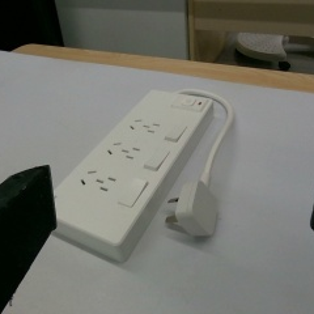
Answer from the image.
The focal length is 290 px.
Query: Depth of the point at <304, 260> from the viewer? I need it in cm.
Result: 20.6
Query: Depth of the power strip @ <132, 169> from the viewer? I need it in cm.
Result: 26.2
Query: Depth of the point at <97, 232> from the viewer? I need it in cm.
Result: 21.6
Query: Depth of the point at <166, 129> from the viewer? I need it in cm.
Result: 30.3
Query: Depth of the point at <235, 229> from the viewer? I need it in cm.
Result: 23.2
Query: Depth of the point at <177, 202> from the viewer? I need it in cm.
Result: 23.7
